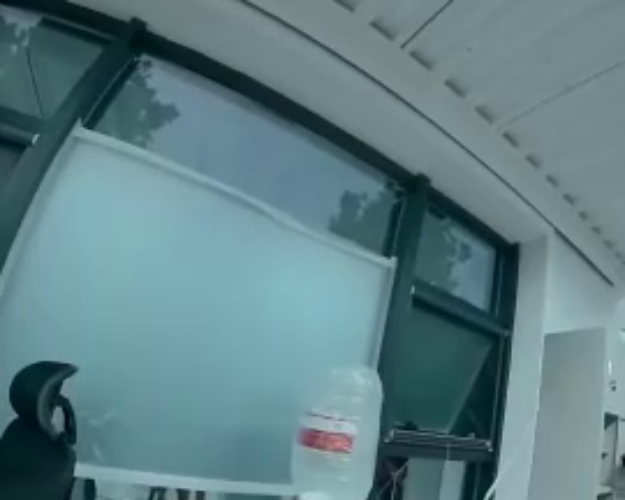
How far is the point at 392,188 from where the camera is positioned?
2.038 meters

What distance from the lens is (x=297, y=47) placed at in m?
1.579

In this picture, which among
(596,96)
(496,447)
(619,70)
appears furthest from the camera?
(496,447)

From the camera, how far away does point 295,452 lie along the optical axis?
0.945 metres

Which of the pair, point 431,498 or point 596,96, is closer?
point 596,96

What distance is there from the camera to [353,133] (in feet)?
6.306

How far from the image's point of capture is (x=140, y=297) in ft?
4.519

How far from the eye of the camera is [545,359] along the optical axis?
1655mm

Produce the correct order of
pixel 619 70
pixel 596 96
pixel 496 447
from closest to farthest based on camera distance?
pixel 619 70, pixel 596 96, pixel 496 447

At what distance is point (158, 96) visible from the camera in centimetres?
165.8

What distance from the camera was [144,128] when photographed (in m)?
1.600

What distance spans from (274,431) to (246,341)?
402 millimetres

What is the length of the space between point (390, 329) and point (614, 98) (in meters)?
1.679

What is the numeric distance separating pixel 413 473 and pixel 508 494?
648mm

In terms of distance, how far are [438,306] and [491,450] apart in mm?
971

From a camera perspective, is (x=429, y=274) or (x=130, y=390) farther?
(x=429, y=274)

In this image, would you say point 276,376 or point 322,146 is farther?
point 322,146

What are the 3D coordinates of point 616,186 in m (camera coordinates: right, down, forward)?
(1.900, -0.561, 1.780)

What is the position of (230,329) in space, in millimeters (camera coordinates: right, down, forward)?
(-346, 314, 1467)

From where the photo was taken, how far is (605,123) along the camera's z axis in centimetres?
150.3

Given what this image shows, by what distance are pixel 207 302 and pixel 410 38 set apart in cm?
151.5

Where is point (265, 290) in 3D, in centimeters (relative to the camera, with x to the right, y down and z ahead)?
(-20.8, 17.0, 157.4)

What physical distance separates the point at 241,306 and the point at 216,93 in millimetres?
1025
